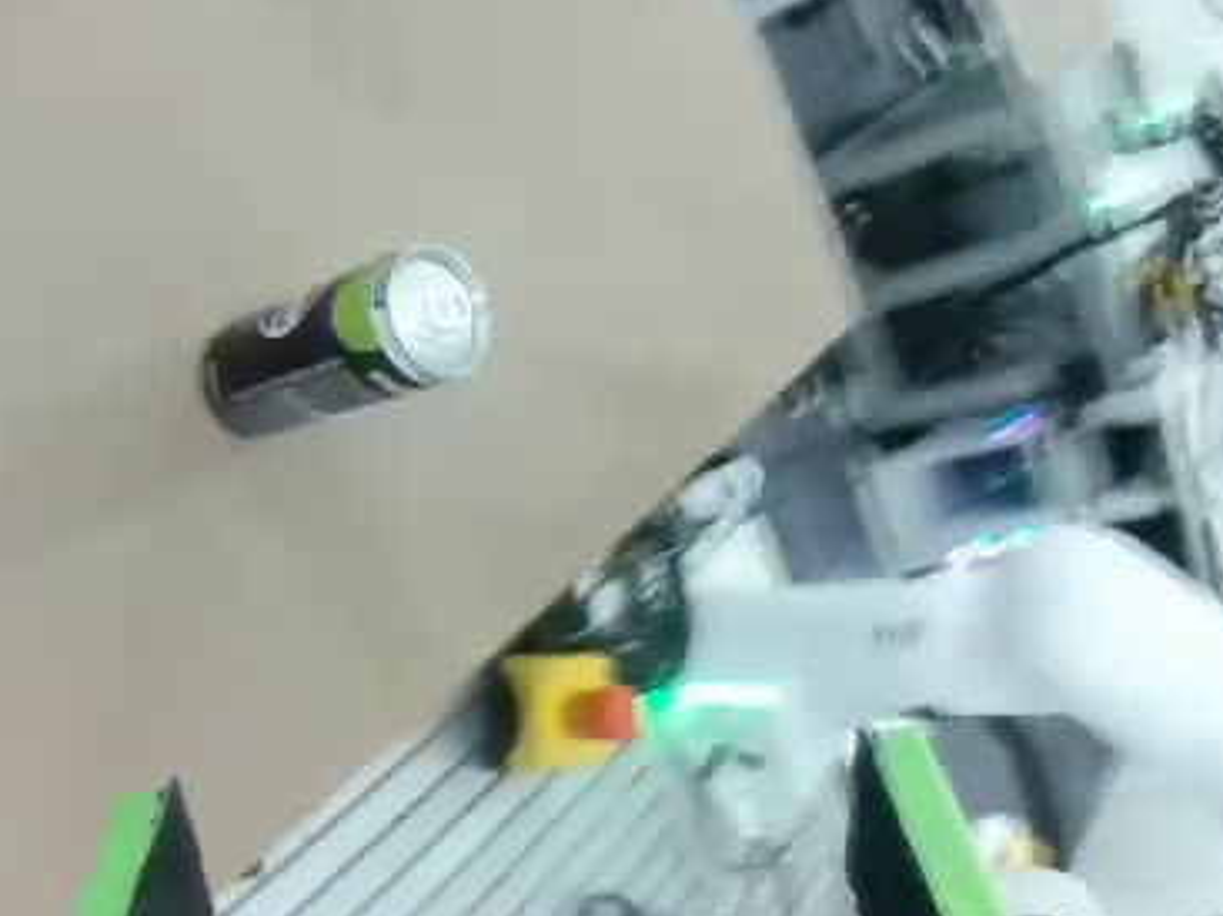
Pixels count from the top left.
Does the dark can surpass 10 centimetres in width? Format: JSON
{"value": false}
